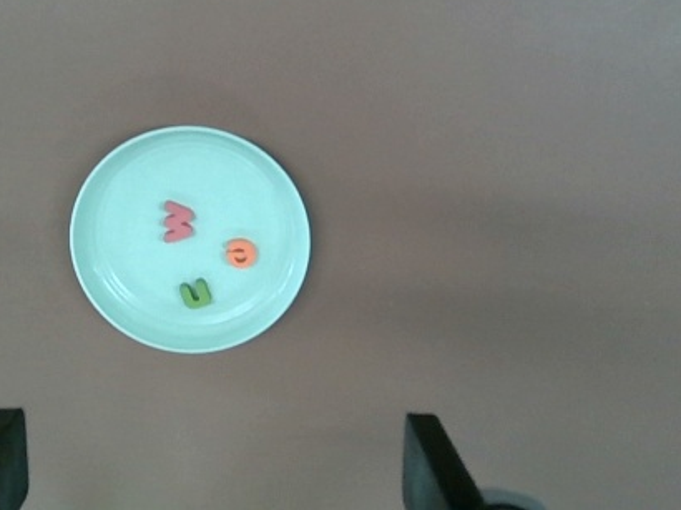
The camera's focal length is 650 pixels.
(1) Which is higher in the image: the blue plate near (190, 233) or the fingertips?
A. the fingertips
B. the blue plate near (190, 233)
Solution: B
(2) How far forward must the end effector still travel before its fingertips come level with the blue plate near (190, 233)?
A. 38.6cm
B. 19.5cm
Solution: A
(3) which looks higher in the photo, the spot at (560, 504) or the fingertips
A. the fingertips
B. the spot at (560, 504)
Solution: A
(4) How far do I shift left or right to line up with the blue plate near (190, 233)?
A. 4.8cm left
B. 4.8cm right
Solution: A
